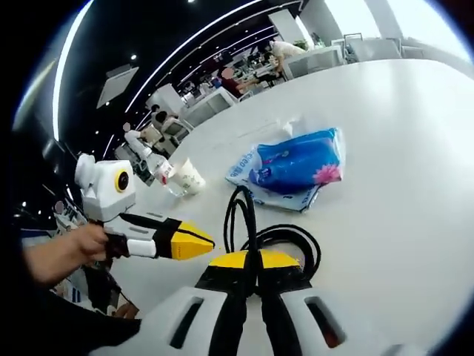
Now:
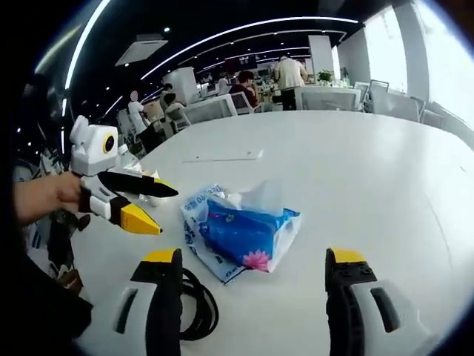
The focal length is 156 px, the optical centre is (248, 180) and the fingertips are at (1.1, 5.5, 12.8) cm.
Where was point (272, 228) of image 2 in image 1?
[328, 139]
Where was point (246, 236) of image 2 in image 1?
[309, 157]
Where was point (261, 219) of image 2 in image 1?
[316, 137]
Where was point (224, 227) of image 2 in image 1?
[284, 161]
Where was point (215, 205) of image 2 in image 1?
[269, 146]
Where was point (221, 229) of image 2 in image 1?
[282, 164]
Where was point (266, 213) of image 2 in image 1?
[318, 131]
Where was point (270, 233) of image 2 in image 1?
[329, 144]
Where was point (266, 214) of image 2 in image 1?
[318, 132]
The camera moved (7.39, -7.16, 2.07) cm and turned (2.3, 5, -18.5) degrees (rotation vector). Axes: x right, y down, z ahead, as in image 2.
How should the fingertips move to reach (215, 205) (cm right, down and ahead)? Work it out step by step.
In image 1: (269, 146)
Lens distortion: small
Corrected for the turn = (269, 146) rotated by (-2.3, -5, 18.5) degrees = (264, 159)
Shift in x = 264 - 215 = 49 px
Pixels from centre = 264 - 248 = 16 px
Depth = (focal length · move right - pixels from centre · move ahead) / shift = (156 · 7.39 - 16 · 2.07) / 49 = (1152.84 - 33.12) / 49 = 1119.72 / 49 = 22.9 cm
Right of the camera = (x - centre x) · depth / focal length = (215 - 248) · 22.9 / 156 = -4.8 cm
Down from the camera = (y - centre y) · depth / focal length = (205 - 180) · 22.9 / 156 = 3.7 cm
From the fingertips = (right, down, depth) - fingertips = (-4.8, 3.7, 22.9) - (1.1, 5.5, 12.8) = (-5.9, -1.8, 10.1) cm
Is that point where the fingertips would close? no
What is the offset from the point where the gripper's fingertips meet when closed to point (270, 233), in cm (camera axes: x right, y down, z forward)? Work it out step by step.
In image 1: (329, 144)
Lens distortion: too large to triangulate
Estimated depth ≈ 17.6 cm
Right of the camera ≈ 2.6 cm
Down from the camera ≈ 6.3 cm
From the fingertips = (right, down, depth) - fingertips = (2.6, 6.3, 17.6) - (1.1, 5.5, 12.8) = (1.5, 0.8, 4.8) cm
Is that point where the fingertips would close? no
